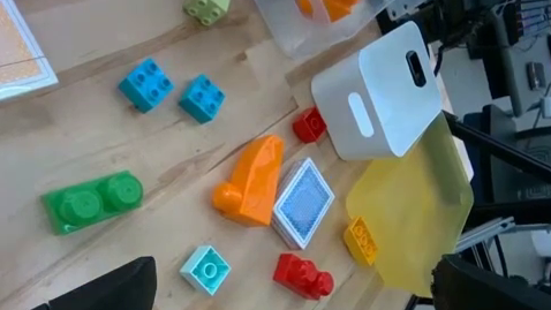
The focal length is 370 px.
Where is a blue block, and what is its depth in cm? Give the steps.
Position in the image: (146, 85)
Edges: (132, 71), (160, 101)
Size in the image = √((160 - 132)² + (101 - 71)²) = 41 px
True size ≈ 3.2 cm
Depth = focal length · true size / size in the image = 370 · 3.2 / 41 = 28.9 cm
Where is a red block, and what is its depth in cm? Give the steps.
Position in the image: (297, 276)
Edges: (278, 263), (331, 292)
Size in the image = √((331 - 278)² + (292 - 263)²) = 60 px
True size ≈ 6.7 cm
Depth = focal length · true size / size in the image = 370 · 6.7 / 60 = 41.3 cm
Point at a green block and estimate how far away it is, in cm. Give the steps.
Position in the image: (85, 203)
Edges: (49, 216), (140, 182)
Size in the image = √((140 - 49)² + (216 - 182)²) = 97 px
True size ≈ 6.6 cm
Depth = focal length · true size / size in the image = 370 · 6.6 / 97 = 25.2 cm
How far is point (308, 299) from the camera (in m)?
0.438
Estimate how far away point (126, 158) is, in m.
0.315
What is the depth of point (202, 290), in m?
0.334
